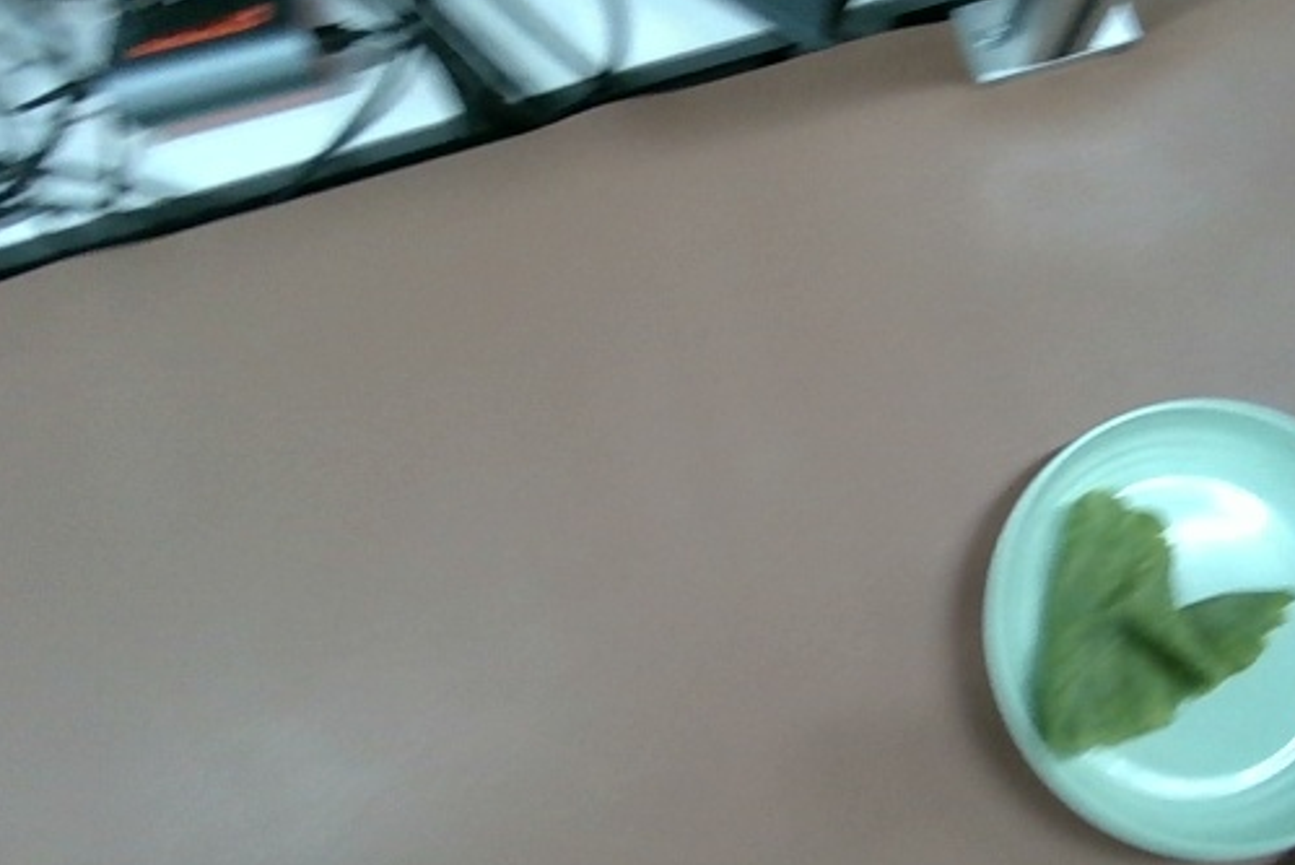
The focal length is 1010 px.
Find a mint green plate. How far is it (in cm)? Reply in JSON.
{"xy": [1265, 502], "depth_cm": 45.9}
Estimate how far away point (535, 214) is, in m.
0.467
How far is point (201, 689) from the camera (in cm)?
43.2
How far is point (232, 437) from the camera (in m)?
0.448
